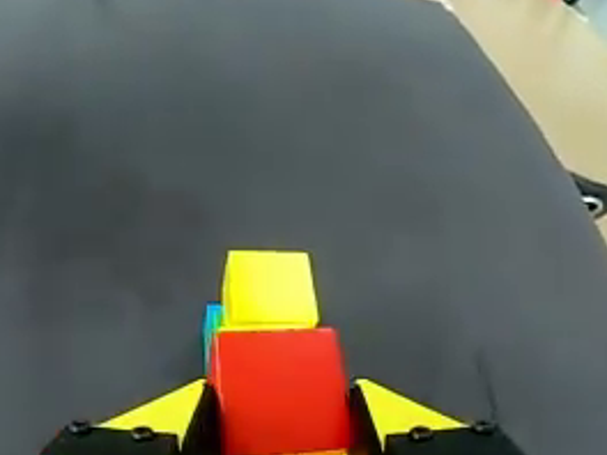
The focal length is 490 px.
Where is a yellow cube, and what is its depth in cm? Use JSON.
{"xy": [267, 283], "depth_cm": 16.9}
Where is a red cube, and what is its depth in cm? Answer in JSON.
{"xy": [277, 382], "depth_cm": 11.8}
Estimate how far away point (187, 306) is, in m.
0.253
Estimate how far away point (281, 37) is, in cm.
45.7
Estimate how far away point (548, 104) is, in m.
2.186
